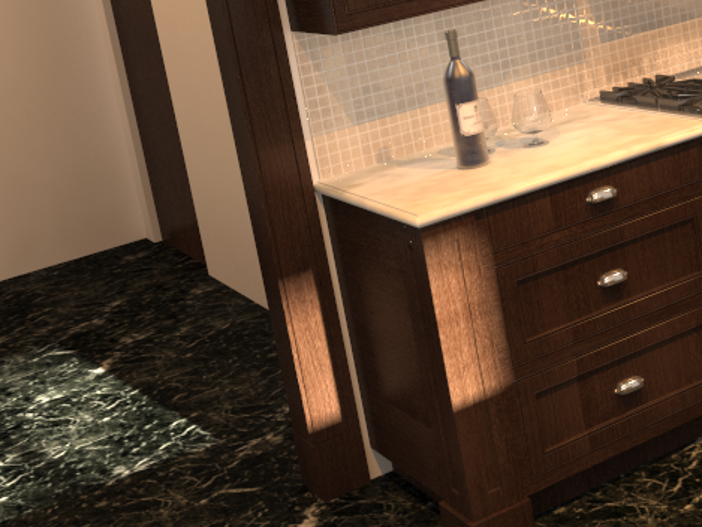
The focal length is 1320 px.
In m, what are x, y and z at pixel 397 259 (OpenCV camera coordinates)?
(0.12, -0.01, 3.42)

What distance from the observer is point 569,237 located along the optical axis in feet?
11.2

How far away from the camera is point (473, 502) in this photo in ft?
11.3

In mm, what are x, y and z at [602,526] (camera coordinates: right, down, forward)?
(650, 673, 3478)

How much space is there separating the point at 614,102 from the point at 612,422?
39.8 inches

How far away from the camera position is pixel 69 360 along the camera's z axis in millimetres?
5616

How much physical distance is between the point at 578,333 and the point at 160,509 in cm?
142

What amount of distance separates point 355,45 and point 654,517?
1506 mm

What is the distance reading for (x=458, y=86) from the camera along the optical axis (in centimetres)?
348

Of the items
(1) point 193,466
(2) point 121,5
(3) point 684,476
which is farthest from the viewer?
(2) point 121,5

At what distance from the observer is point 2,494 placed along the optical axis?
4.49 metres

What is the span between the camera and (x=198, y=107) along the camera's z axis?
5810 millimetres

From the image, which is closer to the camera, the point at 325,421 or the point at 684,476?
the point at 684,476

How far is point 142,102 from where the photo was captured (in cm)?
676

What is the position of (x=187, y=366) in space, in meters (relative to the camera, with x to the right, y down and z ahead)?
(-0.61, 0.38, 5.26)

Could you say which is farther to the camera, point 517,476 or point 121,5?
point 121,5

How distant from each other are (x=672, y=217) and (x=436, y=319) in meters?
0.76

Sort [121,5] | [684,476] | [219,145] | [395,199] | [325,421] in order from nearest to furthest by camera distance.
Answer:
[395,199] < [684,476] < [325,421] < [219,145] < [121,5]

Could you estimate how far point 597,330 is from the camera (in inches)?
138

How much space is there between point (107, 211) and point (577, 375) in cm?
415

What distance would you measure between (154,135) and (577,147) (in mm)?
3568

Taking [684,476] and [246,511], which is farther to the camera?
[246,511]

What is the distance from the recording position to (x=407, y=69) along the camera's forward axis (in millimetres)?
3806
